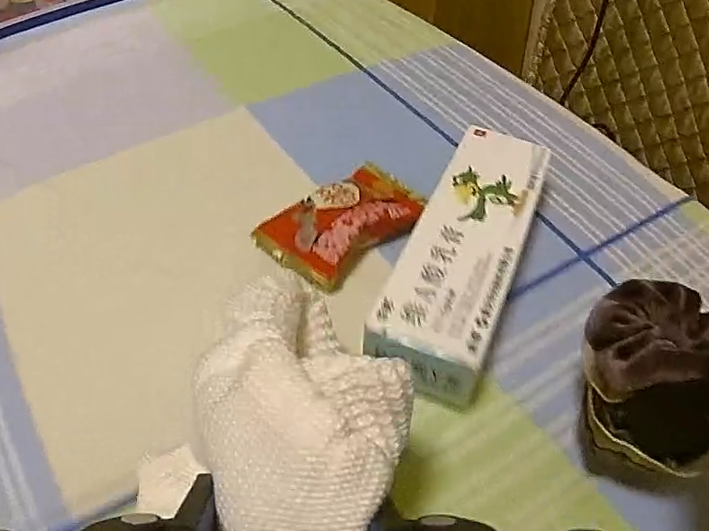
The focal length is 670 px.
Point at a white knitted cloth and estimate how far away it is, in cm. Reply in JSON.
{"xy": [304, 442], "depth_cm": 12.7}
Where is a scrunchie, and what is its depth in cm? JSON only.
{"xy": [659, 343], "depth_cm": 16.8}
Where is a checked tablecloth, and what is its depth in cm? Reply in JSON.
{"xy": [93, 226], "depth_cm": 28.3}
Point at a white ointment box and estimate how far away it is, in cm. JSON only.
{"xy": [457, 266], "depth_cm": 22.5}
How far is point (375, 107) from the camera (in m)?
0.337
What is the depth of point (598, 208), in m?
0.285
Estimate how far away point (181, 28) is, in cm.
40.6
